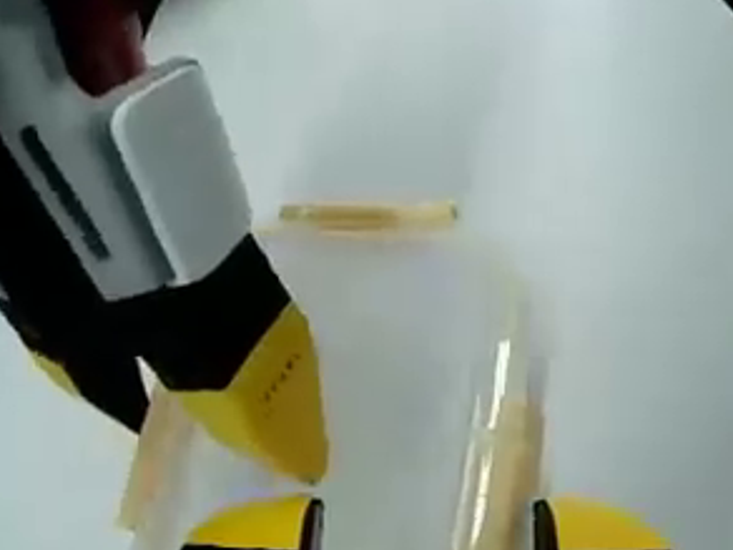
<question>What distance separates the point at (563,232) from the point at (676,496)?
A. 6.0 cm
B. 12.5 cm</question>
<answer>B</answer>
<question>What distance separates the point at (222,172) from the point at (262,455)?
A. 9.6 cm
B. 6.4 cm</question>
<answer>B</answer>
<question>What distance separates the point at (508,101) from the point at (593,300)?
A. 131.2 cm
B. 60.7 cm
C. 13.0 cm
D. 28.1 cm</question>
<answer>C</answer>
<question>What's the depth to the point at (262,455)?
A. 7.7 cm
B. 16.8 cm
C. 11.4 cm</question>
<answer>C</answer>
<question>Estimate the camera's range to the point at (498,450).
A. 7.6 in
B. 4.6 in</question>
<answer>A</answer>
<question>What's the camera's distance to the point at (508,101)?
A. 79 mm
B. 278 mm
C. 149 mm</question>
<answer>B</answer>
